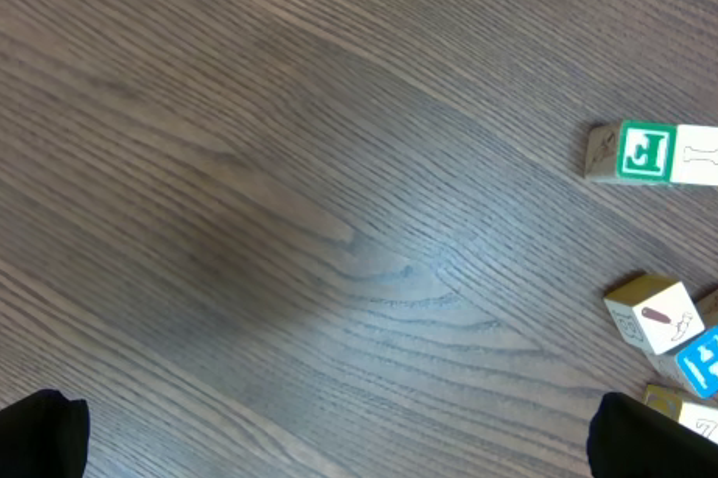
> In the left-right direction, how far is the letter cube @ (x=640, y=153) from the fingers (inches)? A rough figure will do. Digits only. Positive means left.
-7
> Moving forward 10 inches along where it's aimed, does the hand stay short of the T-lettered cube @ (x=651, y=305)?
No.
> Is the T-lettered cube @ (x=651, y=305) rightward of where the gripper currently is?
Yes.
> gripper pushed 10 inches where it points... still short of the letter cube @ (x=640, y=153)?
No.
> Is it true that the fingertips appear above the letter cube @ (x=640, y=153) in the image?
No.
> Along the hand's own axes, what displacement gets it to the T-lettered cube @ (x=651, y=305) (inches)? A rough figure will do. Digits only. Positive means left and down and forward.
(-7, 3, 6)
